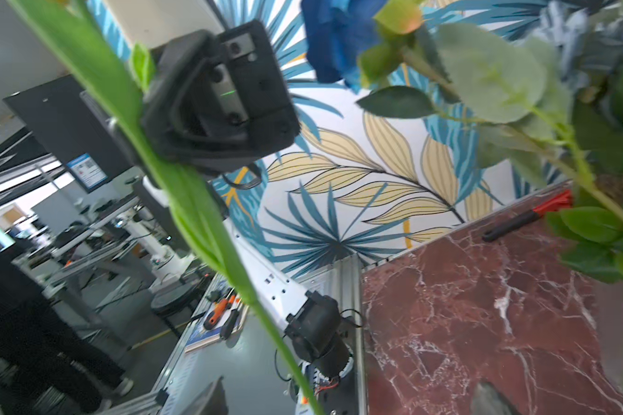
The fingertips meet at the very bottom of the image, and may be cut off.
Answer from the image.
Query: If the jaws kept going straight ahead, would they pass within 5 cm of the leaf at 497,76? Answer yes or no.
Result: no
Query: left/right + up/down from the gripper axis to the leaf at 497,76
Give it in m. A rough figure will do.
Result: 0.07 m to the right, 0.08 m up.
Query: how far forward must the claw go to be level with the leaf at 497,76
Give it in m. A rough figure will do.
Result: Approx. 0.10 m.
